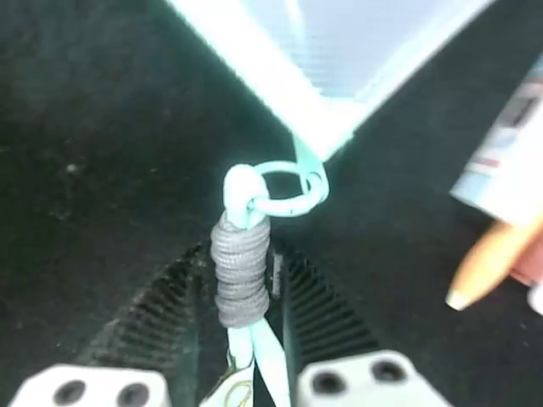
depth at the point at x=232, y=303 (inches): 5.0
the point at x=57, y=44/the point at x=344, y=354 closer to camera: point at x=344, y=354
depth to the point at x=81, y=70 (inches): 4.3
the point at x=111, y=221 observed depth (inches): 4.8
